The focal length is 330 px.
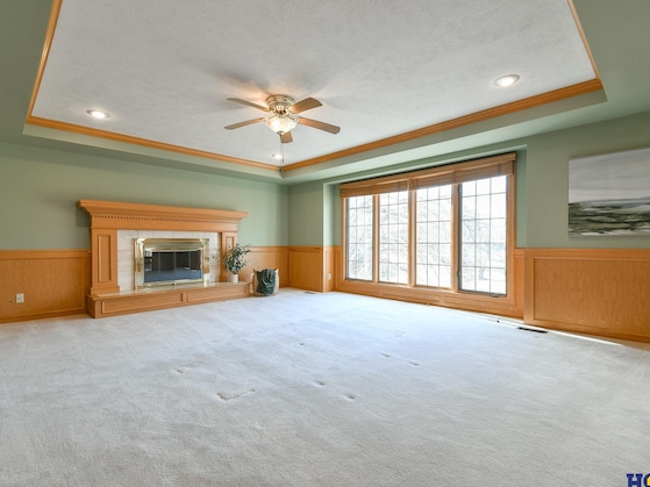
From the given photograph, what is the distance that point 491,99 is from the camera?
11.7 feet

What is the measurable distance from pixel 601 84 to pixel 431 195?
2.88m

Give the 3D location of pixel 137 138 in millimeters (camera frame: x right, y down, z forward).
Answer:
(-2735, -1527, 4858)

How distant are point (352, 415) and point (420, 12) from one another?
8.71 ft

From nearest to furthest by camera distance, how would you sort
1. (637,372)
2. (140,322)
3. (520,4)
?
(520,4) < (637,372) < (140,322)

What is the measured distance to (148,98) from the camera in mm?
3482

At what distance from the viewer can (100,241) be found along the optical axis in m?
5.11

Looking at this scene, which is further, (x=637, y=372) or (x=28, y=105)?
(x=28, y=105)

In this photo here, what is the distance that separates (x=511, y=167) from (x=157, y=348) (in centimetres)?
496

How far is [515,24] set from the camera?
2.33 meters

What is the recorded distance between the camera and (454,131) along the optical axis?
428cm

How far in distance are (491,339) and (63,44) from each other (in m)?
4.70

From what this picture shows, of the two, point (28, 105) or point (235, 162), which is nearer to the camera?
point (28, 105)

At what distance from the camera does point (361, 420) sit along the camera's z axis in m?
2.01

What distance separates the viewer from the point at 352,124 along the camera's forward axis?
435 cm

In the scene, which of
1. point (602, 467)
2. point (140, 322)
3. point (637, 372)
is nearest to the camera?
point (602, 467)

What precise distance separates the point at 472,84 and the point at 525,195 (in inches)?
82.6

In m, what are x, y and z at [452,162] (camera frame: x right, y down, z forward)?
(2.04, -1.30, 5.28)

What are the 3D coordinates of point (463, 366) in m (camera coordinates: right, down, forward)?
(1.20, 1.07, 2.85)

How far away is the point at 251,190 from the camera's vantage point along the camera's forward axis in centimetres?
716

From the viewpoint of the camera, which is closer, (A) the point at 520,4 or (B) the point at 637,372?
(A) the point at 520,4

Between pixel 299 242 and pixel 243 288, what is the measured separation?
71.1 inches

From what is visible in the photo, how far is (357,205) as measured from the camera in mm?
6991
